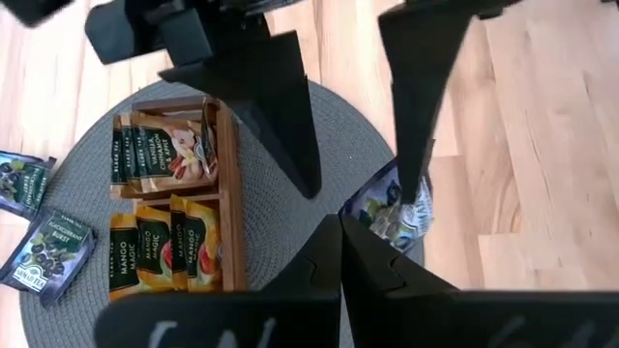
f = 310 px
From this vantage point, how far off is the spot at column 92, row 115, in inches? No need to be exact. 13
What's the camera's distance to the blue-and-white tea sachet seen at column 392, row 207, in inches? No need to be exact. 5
Checking: how far is the spot at column 440, row 186 from my camera right now, in inches? No need to be exact. 12
ok so the spot at column 216, row 245 and the spot at column 419, row 128, which one is further away from the camera in this shot spot at column 216, row 245
How far is the round grey mat seen at column 88, row 309 from me, looking through this camera, in inches? No need to be exact. 11
Quick one: depth of the spot at column 9, row 217, in inches? No need to be exact. 12
Can you estimate how far the round grey mat seen at column 88, row 309 is from the blue-and-white tea sachet seen at column 392, row 207, in inches? No need to be exact. 12
Quick one: depth of the spot at column 581, row 105, in inches? No need to be exact. 13
